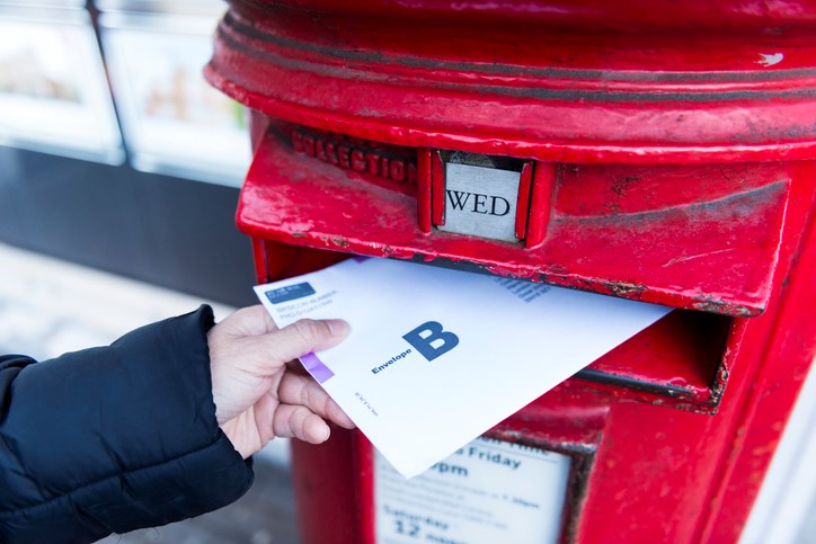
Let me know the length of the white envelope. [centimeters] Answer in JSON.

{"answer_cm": 23.5}

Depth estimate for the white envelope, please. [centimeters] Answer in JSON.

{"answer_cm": 59.7}

